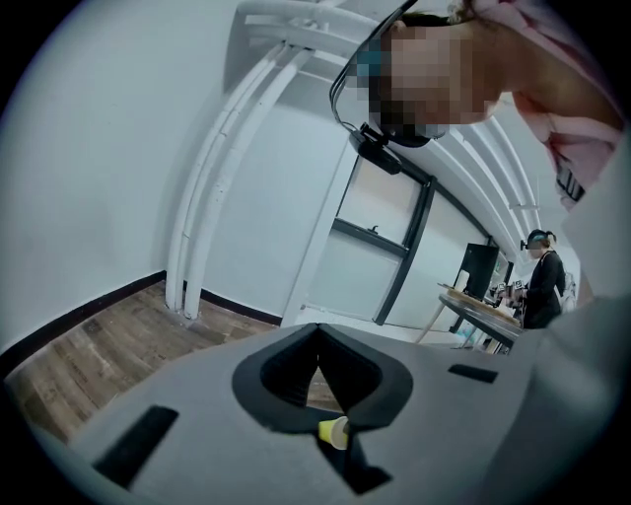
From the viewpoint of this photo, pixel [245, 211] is 0.888 metres away.
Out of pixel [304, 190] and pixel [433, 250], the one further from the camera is pixel [433, 250].
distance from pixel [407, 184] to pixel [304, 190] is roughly 1.131 metres
